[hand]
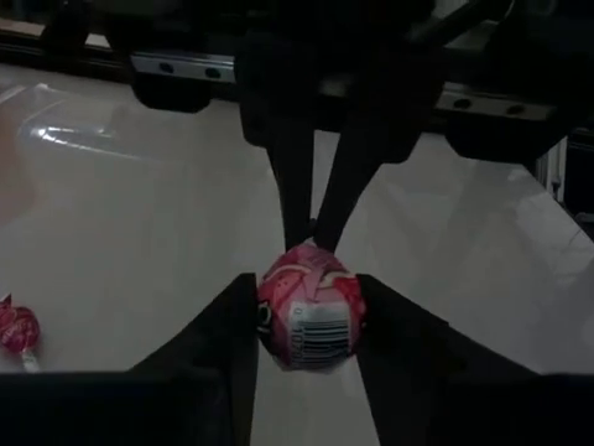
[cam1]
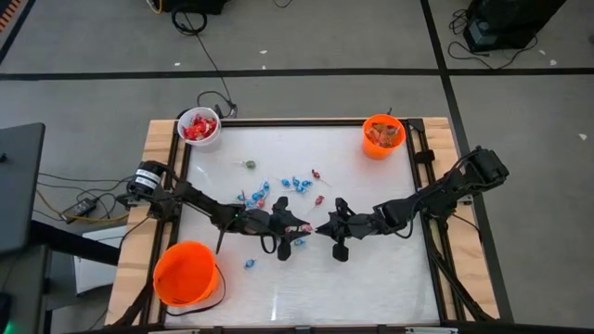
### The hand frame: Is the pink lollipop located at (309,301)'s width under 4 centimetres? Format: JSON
{"result": true}

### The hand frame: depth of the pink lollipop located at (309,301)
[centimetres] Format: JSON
{"result_cm": 8.5}

